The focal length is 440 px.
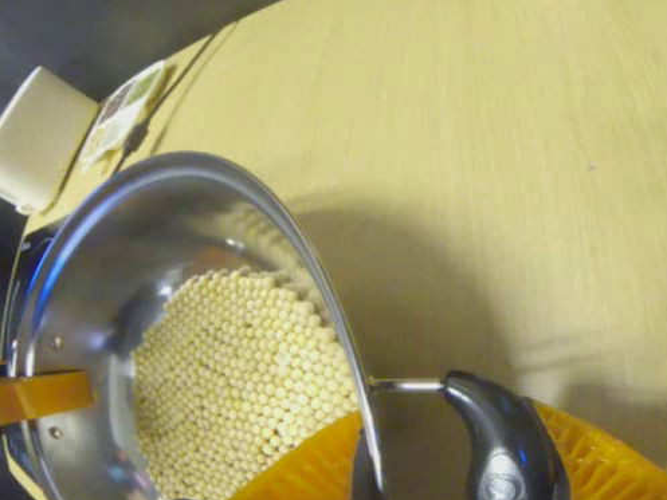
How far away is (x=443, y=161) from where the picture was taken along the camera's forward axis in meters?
0.239

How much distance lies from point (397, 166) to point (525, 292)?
0.388ft

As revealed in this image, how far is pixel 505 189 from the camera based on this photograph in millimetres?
210

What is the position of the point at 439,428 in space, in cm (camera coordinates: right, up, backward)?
(4.2, -9.0, -17.1)

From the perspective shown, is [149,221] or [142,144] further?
[142,144]

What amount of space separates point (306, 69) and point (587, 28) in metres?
0.238

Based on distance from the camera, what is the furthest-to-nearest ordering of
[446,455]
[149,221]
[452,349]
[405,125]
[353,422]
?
[405,125] > [149,221] > [452,349] > [446,455] > [353,422]

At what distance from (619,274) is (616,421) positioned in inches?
3.01

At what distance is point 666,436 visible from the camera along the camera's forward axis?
0.406 ft

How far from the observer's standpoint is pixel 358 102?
30.0 centimetres

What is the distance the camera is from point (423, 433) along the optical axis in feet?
0.572

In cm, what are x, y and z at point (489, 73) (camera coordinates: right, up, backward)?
(9.6, 13.3, -24.6)

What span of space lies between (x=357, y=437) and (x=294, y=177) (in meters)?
0.223

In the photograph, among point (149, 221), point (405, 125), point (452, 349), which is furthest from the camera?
point (405, 125)

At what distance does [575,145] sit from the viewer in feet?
0.641

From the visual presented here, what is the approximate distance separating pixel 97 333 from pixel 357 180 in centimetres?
21.7

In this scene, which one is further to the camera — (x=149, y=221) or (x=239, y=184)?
(x=149, y=221)

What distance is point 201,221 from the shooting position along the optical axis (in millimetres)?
220

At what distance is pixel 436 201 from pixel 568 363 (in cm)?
12.0

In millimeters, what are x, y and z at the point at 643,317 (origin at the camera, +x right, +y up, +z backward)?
(131, -35, -148)

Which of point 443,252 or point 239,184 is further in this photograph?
point 443,252

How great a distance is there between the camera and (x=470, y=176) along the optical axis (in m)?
0.225

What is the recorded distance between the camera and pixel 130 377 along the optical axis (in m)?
0.269
